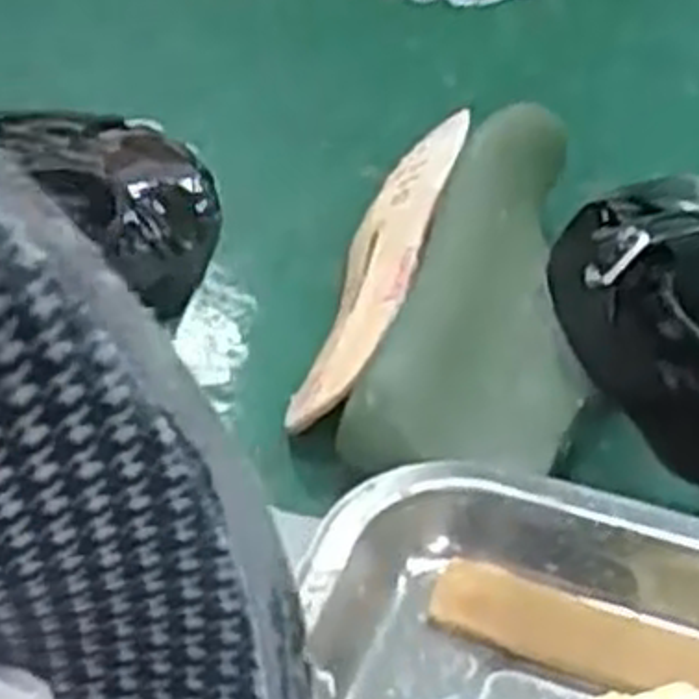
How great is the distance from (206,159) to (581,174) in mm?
177

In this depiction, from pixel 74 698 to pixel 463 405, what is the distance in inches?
11.50

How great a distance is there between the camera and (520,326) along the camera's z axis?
477 millimetres

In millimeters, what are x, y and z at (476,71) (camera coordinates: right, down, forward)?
(64, -141, 683)

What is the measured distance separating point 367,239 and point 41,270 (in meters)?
0.428

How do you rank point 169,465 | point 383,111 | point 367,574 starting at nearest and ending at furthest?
point 169,465
point 367,574
point 383,111

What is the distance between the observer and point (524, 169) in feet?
1.680

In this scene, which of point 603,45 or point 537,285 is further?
point 603,45

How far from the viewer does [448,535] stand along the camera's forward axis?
384 mm

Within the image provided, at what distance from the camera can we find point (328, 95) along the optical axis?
67.2 centimetres

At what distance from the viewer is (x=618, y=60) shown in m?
0.683

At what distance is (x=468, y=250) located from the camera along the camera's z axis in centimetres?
49.2

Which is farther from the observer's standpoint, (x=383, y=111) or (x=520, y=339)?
(x=383, y=111)

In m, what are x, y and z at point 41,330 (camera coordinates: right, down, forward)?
(-0.029, -0.002, 0.125)

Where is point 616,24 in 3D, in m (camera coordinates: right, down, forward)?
(0.140, -0.170, 0.709)

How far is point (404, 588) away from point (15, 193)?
0.276 metres

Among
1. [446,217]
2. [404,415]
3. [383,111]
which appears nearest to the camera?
[404,415]

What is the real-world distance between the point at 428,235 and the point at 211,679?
1.143 ft

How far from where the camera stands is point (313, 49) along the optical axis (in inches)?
27.94

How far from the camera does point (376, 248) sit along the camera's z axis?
1.732 ft

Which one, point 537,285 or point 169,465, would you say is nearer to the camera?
point 169,465

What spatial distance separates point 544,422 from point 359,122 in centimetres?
23.5

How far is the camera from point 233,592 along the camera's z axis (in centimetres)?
16.1
